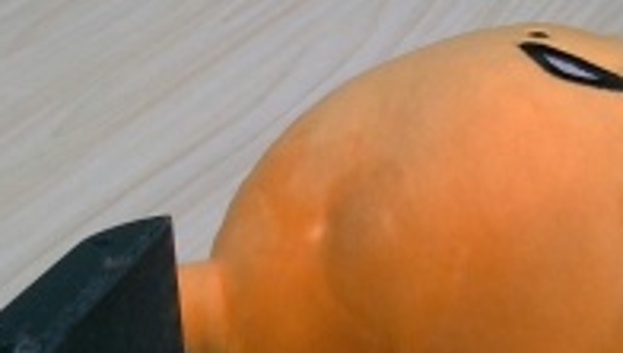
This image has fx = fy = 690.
How far is point (602, 297) from where the picture was taken? A rough figure will do. Use a full sentence. -> Looking through the camera, point (602, 297) is about 5 inches away.
When you look at this picture and think about how far things are from the camera, which would you say is nearer, point (195, 208) or point (443, 208)? Use a full sentence. -> Measured from the camera, the closer of point (195, 208) and point (443, 208) is point (443, 208).
From the camera, how far is point (487, 275)? A rough figure will do. Use a full sentence. -> Looking through the camera, point (487, 275) is about 5 inches away.
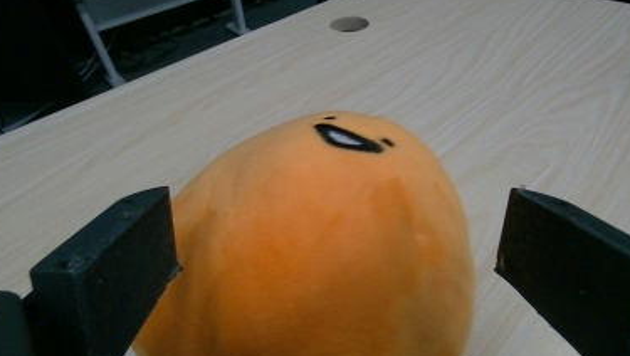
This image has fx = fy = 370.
How far is point (5, 225) from where the picture was taken? A rough figure will do. Use a full sentence. -> Looking through the camera, point (5, 225) is about 10 inches away.
When you look at this picture and think about how far things are from the camera, which would you say is nearer, point (19, 22) or point (279, 324)? Use a full sentence. -> Measured from the camera, the closer of point (19, 22) and point (279, 324) is point (279, 324).
From the camera, how far is point (39, 83)? A rough figure will do. Use a full sentence. -> Looking through the camera, point (39, 83) is about 54 inches away.
